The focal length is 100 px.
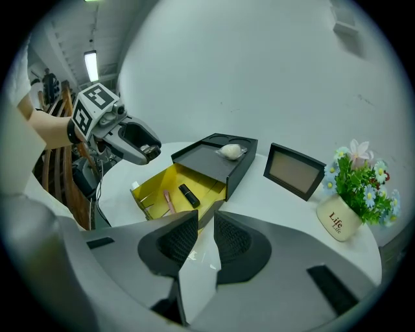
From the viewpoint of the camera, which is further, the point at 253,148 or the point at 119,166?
the point at 119,166

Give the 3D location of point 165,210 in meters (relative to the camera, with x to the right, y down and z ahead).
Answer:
(-0.105, 0.115, 0.219)

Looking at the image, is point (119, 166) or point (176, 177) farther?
point (119, 166)

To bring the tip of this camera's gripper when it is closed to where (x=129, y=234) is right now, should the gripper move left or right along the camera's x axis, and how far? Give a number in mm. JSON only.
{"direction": "left", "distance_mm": 43}

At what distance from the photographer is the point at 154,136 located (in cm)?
21.6

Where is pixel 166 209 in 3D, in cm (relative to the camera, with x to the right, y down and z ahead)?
(-10.2, 11.3, 22.1)

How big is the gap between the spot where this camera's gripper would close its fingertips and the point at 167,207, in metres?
0.163

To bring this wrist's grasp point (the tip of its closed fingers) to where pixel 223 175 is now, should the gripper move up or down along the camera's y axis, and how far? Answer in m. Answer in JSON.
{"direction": "up", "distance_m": 0.026}

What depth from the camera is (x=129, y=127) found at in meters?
0.184

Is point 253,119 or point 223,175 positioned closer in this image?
point 223,175

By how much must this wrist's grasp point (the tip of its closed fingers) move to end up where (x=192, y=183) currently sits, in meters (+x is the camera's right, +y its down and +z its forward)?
(-0.037, 0.004, 0.185)

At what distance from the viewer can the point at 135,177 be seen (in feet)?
1.150

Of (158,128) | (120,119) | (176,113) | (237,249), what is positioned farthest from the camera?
(158,128)

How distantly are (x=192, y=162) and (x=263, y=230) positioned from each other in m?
0.245

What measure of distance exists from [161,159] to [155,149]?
0.288 m

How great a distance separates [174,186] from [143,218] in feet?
0.411

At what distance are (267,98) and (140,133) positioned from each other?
17.36 inches

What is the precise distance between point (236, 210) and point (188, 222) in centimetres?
15.9

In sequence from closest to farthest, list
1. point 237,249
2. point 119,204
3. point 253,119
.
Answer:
point 237,249
point 119,204
point 253,119

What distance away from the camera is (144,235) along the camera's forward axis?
0.047 m

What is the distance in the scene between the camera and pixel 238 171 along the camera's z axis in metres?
0.237

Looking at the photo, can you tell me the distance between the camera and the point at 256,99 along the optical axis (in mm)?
325

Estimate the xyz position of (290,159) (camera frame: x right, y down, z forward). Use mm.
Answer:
(209, -13, 202)

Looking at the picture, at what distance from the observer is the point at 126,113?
172 mm

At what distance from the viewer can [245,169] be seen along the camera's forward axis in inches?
11.59

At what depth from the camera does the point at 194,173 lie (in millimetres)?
328

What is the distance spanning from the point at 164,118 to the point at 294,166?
0.973 m
